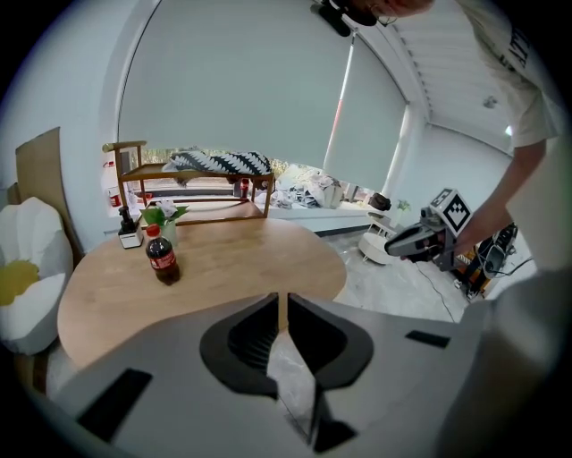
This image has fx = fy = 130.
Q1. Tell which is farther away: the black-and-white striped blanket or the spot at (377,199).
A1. the spot at (377,199)

